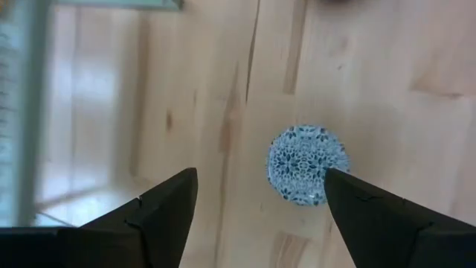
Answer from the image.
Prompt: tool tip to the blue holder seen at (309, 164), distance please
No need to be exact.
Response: It measures 119 mm.

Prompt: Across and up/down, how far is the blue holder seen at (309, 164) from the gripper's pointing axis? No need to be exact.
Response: Move the gripper 51 mm right and 42 mm down.

